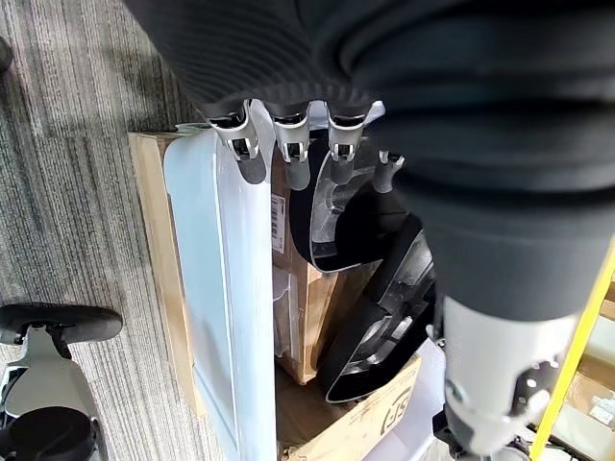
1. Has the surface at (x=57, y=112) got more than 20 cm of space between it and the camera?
Yes.
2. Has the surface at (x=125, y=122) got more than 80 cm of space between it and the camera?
No.
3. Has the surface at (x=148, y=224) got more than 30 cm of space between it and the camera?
Yes.
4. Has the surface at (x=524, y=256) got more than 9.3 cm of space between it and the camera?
No.
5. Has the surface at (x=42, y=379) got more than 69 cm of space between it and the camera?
No.
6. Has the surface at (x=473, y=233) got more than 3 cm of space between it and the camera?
Yes.
